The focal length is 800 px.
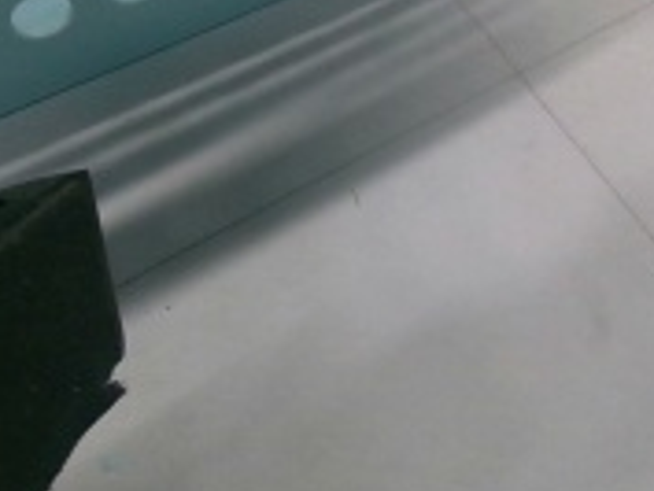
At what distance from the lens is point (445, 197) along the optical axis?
0.144 m

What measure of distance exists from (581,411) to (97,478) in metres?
0.076

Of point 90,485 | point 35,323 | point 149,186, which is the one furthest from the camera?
point 149,186

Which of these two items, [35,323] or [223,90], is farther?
[223,90]

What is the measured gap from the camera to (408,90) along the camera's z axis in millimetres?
153

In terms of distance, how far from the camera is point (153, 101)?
0.151 metres

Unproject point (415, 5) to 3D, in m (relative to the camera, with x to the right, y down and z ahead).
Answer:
(0.018, -0.048, 0.161)

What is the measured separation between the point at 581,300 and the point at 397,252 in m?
0.034

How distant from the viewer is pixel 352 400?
5.07 inches

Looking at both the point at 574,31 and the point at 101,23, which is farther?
the point at 574,31

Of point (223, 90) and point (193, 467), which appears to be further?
point (223, 90)

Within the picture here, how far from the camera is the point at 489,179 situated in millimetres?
146

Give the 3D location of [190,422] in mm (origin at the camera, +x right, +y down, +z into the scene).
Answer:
(-20, 27, 127)

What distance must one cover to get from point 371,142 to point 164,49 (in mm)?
42

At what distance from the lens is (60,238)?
0.267 feet

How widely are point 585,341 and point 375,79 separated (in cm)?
6.3

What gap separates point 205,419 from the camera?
0.128 m

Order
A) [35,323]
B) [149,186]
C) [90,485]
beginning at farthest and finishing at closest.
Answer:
[149,186] → [90,485] → [35,323]

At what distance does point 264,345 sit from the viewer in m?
0.133

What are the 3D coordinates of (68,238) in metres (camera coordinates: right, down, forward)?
(-0.025, -0.001, 0.083)

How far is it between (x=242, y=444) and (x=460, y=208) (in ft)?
0.181

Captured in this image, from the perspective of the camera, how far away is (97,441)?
0.414 ft

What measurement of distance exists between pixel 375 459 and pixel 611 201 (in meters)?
0.065
